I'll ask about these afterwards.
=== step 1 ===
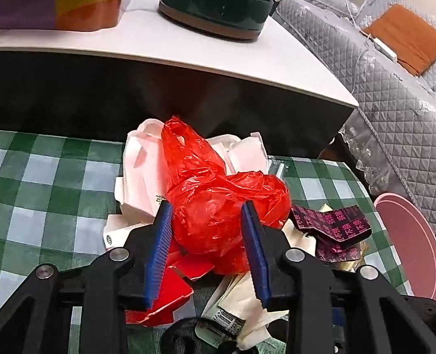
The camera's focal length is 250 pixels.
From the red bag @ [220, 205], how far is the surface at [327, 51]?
110.1 cm
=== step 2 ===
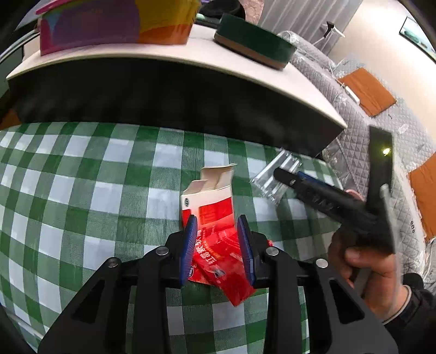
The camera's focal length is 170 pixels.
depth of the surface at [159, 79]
14.7 cm
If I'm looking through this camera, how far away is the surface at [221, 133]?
22.4 cm
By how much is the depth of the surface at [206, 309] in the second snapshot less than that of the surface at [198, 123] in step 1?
12.7 cm
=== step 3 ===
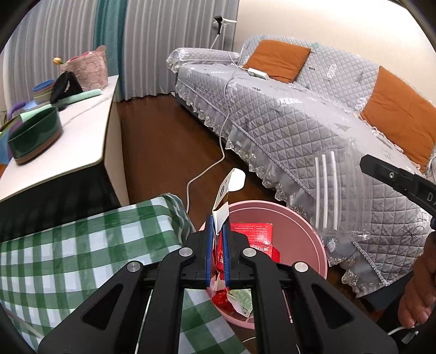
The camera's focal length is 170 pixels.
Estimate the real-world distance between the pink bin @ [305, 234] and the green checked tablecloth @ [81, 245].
40.6 cm
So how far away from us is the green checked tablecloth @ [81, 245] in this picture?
17.6 cm
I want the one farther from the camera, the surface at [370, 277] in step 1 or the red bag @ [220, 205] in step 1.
the red bag @ [220, 205] in step 1
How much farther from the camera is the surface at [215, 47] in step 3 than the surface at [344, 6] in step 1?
26.1 cm
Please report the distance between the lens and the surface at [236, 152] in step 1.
22.4 cm
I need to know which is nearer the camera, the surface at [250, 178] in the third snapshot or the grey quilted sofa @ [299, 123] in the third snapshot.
the grey quilted sofa @ [299, 123] in the third snapshot
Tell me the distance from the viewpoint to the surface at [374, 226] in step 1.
29.2 cm
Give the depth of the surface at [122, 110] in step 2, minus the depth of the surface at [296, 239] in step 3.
-14.9 cm
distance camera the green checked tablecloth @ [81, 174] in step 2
13.6 cm
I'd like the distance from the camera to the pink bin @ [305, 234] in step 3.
29.9 cm
